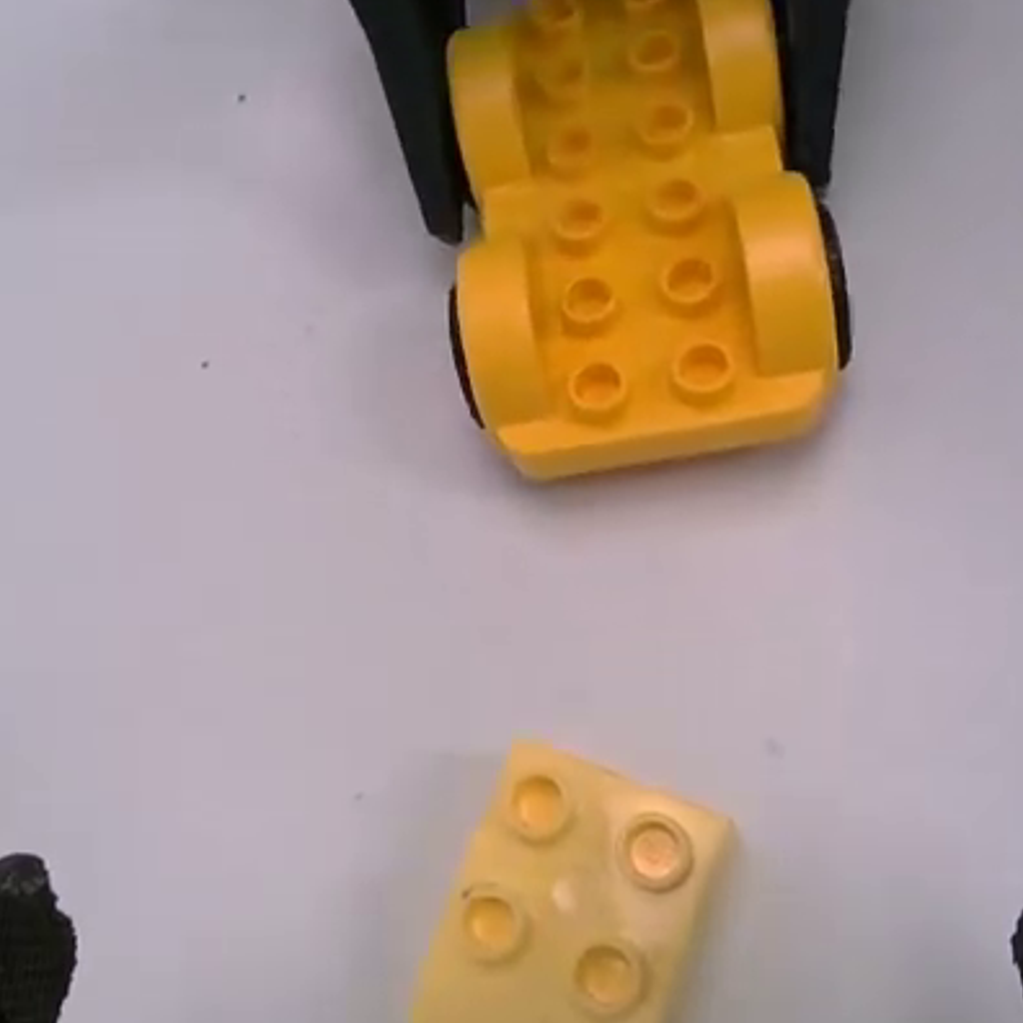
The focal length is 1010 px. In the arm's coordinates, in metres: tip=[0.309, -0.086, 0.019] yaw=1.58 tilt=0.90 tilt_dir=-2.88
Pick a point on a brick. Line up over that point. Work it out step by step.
Brick: at (572, 951)
Where the gripper would land: (627, 933)
Gap right in the picture ≈ -0.007 m
Gap up in the picture ≈ -0.002 m
Picture right, in the arm's axes = (cos(yaw), sin(yaw)) = (cos(1.58), sin(1.58)) = (-0.009, 1.000)
Picture up, in the arm's axes = (-sin(yaw), cos(yaw)) = (-1.000, -0.009)
Move = gap right × picture right + gap up × picture up = -0.007 × (-0.009, 1.000) + (-0.002) × (-1.000, -0.009) = (0.002, -0.007) m
Target = tip + move = (0.309, -0.086) + (0.002, -0.007) = (0.311, -0.093) m
Distance to move = √(0.002² + (-0.007)²) = 0.007 m
Lined up already (within 0.02 m)? 0.007 < 0.02, so yes
